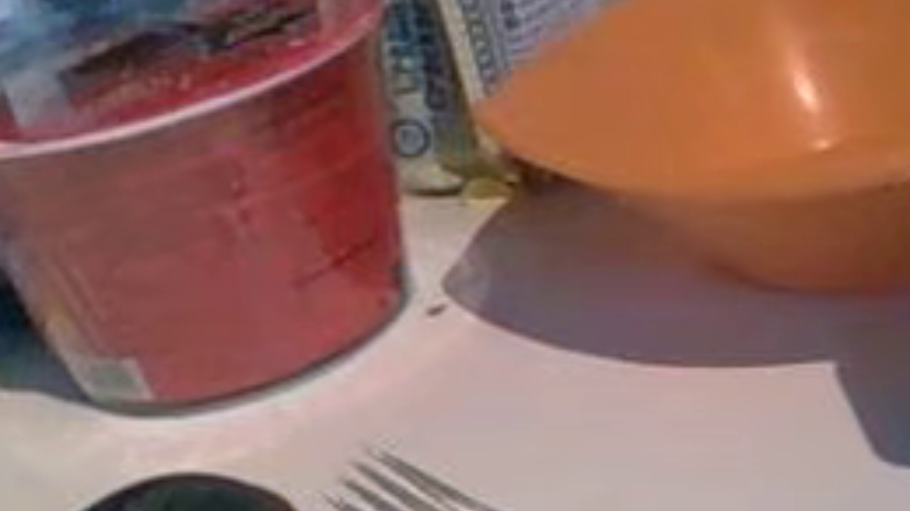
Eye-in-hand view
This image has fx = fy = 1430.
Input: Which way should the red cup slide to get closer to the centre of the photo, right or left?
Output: right
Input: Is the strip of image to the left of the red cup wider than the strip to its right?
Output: no
